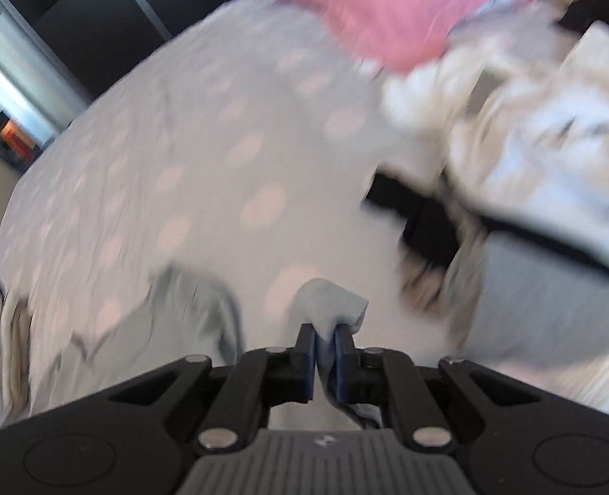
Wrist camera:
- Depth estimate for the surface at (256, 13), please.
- around 96.2 centimeters
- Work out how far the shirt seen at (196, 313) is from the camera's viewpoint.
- around 45.9 centimeters
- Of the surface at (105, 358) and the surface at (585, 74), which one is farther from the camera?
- the surface at (105, 358)
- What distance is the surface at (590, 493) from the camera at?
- around 3.2 centimeters
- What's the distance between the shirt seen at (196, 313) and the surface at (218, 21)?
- around 110.1 centimeters
